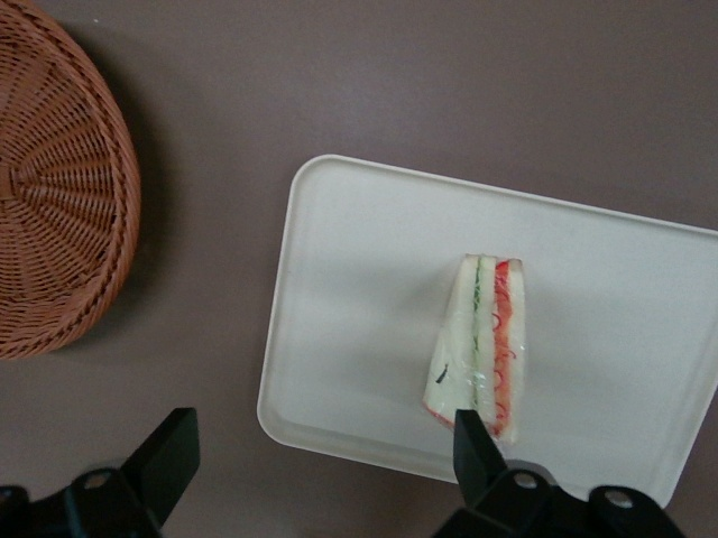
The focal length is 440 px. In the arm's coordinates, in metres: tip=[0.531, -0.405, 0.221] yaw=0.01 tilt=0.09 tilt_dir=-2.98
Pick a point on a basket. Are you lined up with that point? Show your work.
Basket: at (68, 163)
Where the gripper would land: (369, 291)
Error right in the picture ≈ -0.249 m
Error up in the picture ≈ 0.109 m
Picture right, in the arm's axes = (cos(yaw), sin(yaw)) = (cos(0.01), sin(0.01)) = (1.000, 0.010)
Picture up, in the arm's axes = (-sin(yaw), cos(yaw)) = (-0.010, 1.000)
Move = error right × picture right + error up × picture up = -0.249 × (1.000, 0.010) + 0.109 × (-0.010, 1.000) = (-0.250, 0.107) m
Target = tip + move = (0.531, -0.405) + (-0.250, 0.107) = (0.281, -0.298) m
Distance to move = √((-0.250)² + 0.107²) = 0.272 m
Lined up (within 0.02 m)? 0.272 ≥ 0.02, so no
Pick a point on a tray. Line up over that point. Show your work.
Tray: at (622, 286)
Where the gripper would land: (369, 291)
Error right in the picture ≈ 0.206 m
Error up in the picture ≈ 0.007 m
Picture right, in the arm's axes = (cos(yaw), sin(yaw)) = (cos(0.01), sin(0.01)) = (1.000, 0.010)
Picture up, in the arm's axes = (-sin(yaw), cos(yaw)) = (-0.010, 1.000)
Move = error right × picture right + error up × picture up = 0.206 × (1.000, 0.010) + 0.007 × (-0.010, 1.000) = (0.206, 0.009) m
Target = tip + move = (0.531, -0.405) + (0.206, 0.009) = (0.737, -0.396) m
Distance to move = √(0.206² + 0.009²) = 0.206 m
Lined up to begin with (within 0.02 m)? 0.206 ≥ 0.02, so no
